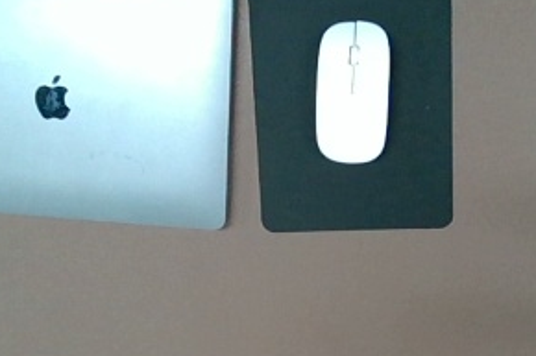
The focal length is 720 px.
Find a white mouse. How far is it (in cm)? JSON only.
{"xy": [353, 50], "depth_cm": 57.2}
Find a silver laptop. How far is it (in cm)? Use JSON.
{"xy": [48, 87], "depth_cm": 60.4}
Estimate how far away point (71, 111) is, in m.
0.607
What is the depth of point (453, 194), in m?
0.610
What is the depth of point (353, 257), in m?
0.628
